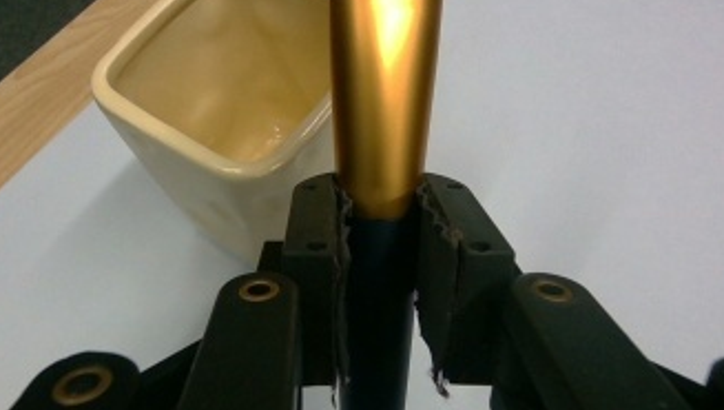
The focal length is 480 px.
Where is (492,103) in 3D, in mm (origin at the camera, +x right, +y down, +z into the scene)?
(75, -59, 282)

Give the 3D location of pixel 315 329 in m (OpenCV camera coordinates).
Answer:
(-0.007, 0.020, 0.076)

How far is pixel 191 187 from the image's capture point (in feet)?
0.555

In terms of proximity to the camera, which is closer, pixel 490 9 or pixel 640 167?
pixel 640 167

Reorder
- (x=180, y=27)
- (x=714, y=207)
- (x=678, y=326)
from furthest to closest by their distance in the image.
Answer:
(x=714, y=207) → (x=678, y=326) → (x=180, y=27)

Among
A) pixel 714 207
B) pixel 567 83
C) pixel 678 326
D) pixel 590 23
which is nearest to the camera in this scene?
pixel 678 326

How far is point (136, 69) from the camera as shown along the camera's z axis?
0.169 m

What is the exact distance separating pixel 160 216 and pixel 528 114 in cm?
21.3

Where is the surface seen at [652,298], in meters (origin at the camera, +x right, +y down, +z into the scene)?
(0.134, 0.043, 0.230)

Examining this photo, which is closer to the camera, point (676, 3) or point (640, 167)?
point (640, 167)

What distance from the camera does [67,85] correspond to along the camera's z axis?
1.067 feet

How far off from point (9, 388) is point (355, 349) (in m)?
0.213

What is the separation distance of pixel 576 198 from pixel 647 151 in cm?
5.1

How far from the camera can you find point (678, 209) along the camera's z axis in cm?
25.0

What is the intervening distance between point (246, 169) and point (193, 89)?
0.281ft

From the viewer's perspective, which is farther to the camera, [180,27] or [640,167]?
[640,167]

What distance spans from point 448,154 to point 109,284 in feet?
0.628

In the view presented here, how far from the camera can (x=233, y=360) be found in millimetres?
57

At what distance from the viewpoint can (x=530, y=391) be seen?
0.067 meters

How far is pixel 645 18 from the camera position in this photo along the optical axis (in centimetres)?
31.0

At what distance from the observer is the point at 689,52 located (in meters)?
0.297

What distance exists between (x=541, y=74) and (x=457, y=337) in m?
0.253

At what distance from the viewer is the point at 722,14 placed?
310 mm
